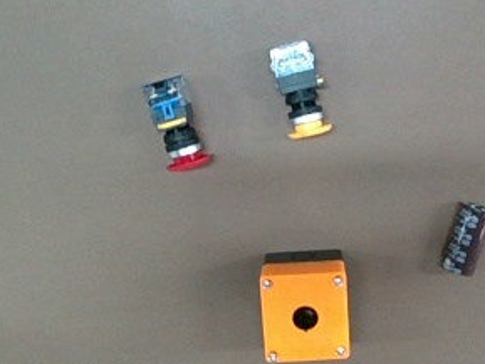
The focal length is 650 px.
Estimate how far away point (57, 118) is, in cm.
57.3
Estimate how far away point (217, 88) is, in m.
0.571
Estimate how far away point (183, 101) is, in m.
0.547
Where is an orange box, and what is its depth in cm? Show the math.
Pixel: (304, 282)
Edge pixels: (262, 308), (348, 304)
Span in the image = sqrt((348 - 262)^2 + (308 - 304)^2) = 86 px
Actual span ≈ 7.2 cm
Distance = focal length * actual span / span in the image = 650 * 7.2 / 86 = 54.4 cm
